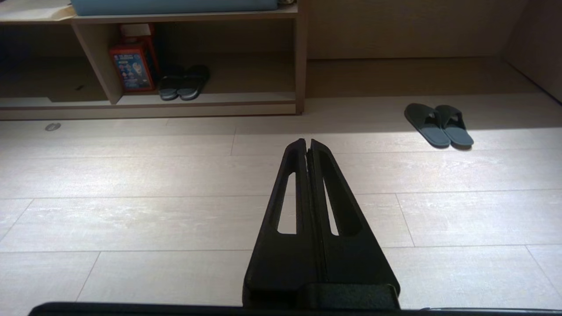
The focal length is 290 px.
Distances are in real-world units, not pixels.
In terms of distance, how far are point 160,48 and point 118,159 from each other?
0.68 m

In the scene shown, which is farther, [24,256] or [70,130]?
[70,130]

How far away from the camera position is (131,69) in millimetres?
1225

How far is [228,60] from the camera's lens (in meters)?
1.50

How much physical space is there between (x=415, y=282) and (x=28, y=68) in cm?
199.4

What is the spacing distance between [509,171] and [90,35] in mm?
1617

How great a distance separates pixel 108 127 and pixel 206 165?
52.8cm

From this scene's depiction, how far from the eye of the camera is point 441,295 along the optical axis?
2.334 ft

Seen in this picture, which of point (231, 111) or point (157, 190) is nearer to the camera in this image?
point (157, 190)

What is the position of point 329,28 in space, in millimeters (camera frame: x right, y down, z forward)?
(252, -708, 1525)

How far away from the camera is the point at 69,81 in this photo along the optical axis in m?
1.38

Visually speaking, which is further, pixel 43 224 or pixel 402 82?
pixel 402 82

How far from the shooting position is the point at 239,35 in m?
1.51

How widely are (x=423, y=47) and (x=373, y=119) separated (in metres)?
0.70

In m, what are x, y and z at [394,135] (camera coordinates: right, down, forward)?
(0.460, -0.104, 1.165)

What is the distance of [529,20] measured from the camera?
4.738ft

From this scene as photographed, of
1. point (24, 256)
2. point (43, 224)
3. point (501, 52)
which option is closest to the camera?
point (24, 256)

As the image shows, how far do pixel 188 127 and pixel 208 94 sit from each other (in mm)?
178

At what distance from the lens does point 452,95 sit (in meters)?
1.36

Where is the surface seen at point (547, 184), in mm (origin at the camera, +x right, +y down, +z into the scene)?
(900, 83, 959)

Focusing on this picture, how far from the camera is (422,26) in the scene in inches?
59.65

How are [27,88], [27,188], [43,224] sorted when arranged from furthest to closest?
[27,88] → [27,188] → [43,224]

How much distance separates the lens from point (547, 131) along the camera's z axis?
1.16 metres
